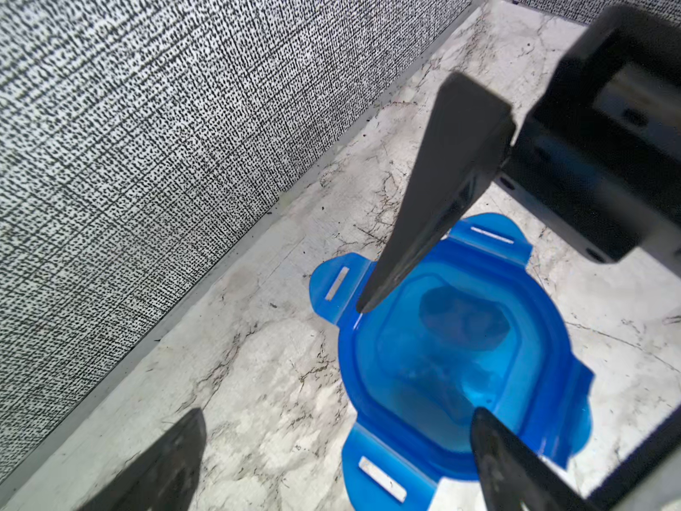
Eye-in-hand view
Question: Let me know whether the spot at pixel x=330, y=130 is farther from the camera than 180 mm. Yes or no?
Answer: yes

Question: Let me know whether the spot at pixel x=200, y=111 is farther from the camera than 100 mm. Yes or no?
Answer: yes

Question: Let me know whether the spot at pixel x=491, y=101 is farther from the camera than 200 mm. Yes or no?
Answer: no

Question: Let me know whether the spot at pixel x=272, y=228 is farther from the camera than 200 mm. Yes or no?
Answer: yes

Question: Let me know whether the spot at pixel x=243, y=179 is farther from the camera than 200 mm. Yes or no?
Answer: yes

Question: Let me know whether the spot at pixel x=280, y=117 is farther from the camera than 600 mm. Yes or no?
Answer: no

